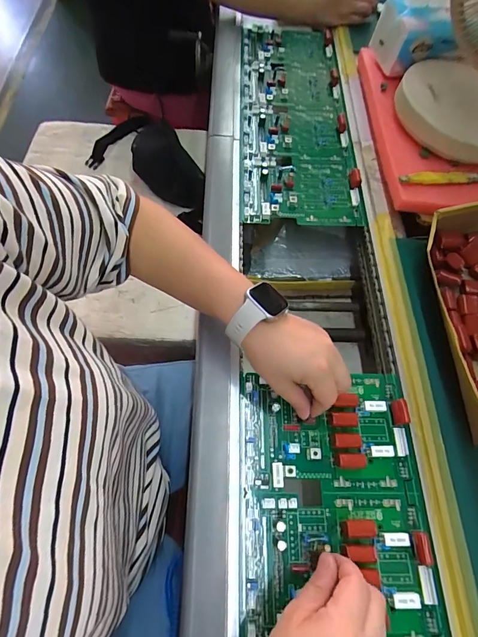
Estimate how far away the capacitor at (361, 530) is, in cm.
32.9
